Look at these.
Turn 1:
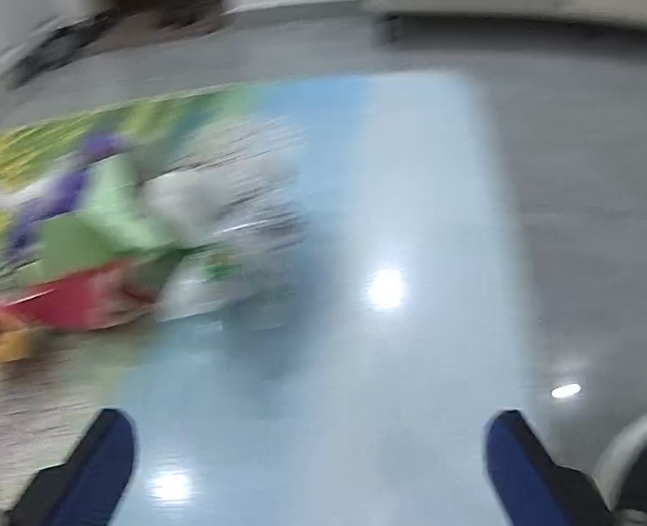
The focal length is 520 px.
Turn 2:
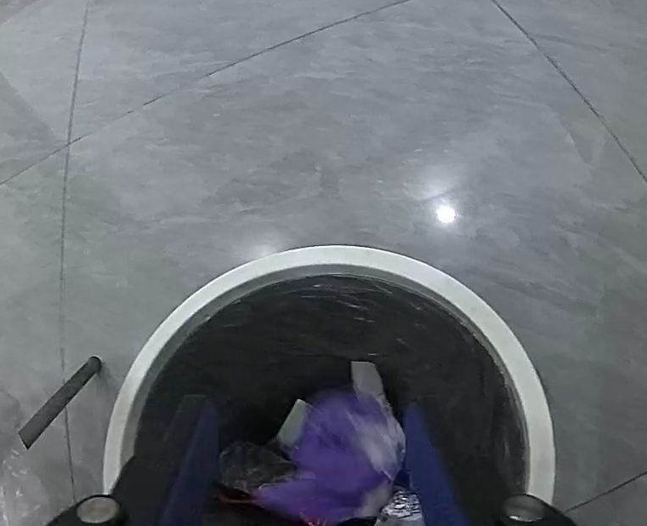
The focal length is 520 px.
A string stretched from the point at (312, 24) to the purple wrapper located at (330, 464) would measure 0.76 m.
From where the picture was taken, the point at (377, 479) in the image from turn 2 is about 0.36 m away.
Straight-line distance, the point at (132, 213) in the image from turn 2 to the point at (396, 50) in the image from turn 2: 0.48 m.
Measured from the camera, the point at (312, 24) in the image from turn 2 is 0.87 m away.
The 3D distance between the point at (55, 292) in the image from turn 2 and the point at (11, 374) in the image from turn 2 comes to 0.14 m.
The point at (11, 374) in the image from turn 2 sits 0.66 m from the camera.
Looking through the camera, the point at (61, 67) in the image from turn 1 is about 2.18 m away.
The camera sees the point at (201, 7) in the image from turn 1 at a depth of 2.26 m.
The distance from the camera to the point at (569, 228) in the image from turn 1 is 0.92 m.
